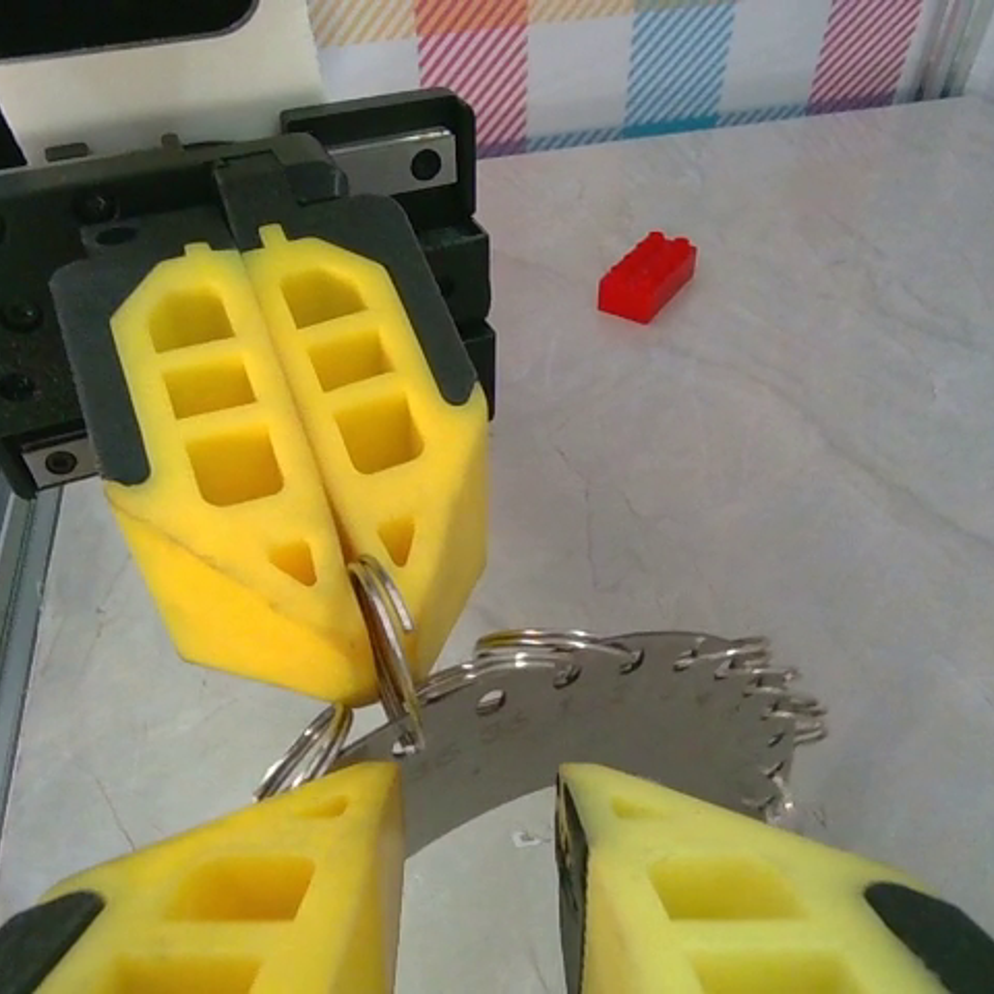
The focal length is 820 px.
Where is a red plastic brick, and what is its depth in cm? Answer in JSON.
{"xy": [657, 268], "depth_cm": 45.6}
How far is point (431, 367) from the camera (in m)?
0.11
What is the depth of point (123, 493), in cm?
9.8
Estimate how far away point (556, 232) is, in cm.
53.5
